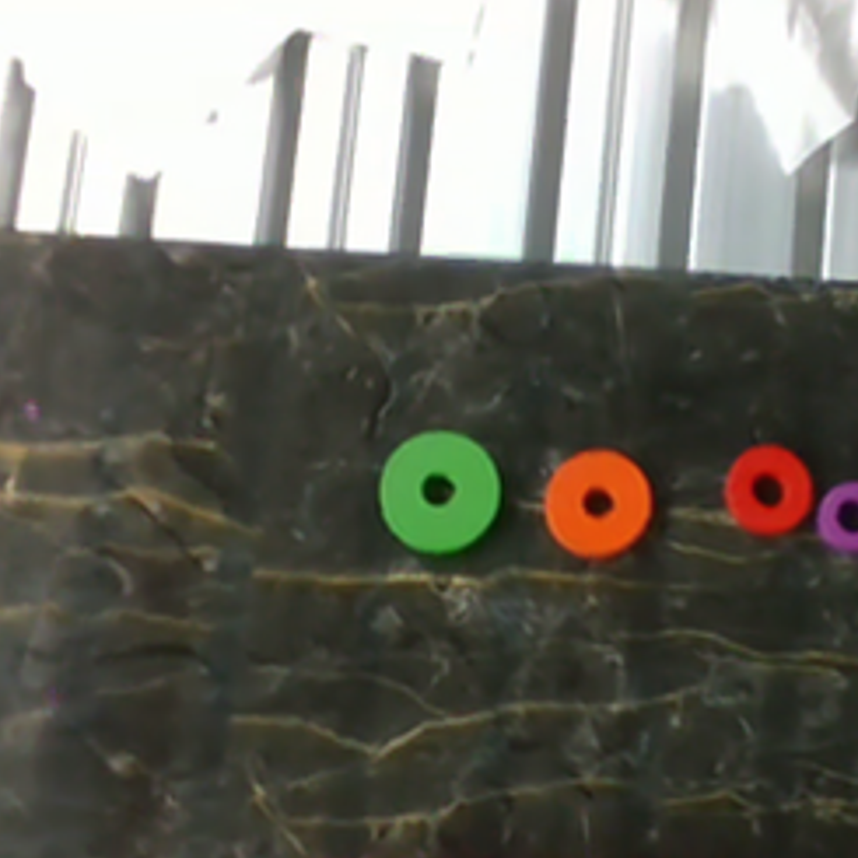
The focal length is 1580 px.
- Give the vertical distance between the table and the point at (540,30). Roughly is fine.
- approx. 0 millimeters
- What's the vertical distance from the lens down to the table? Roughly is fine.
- approx. 443 millimeters
